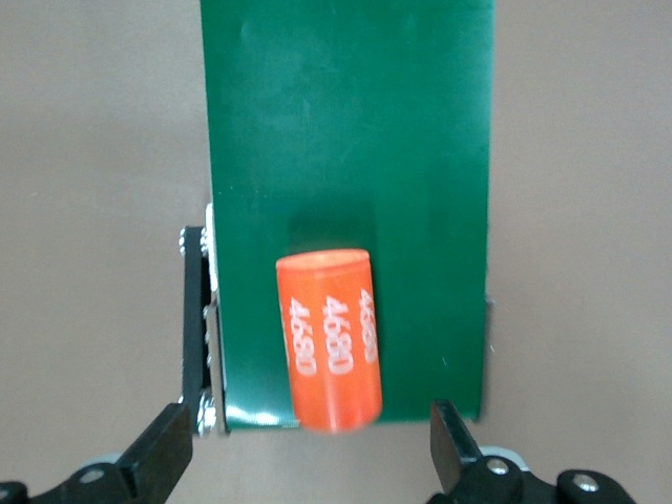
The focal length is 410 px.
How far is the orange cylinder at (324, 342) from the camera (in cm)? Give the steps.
True span ≈ 4.6 cm
Opposite edges: (286, 346), (376, 337)
Span in the image = √((376 − 286)² + (346 − 337)²) = 90 px
Depth = focal length × true span ÷ span in the image = 410 × 4.6 ÷ 90 = 21.0 cm
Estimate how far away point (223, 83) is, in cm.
20.6
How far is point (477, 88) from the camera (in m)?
0.212
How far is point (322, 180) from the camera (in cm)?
21.6
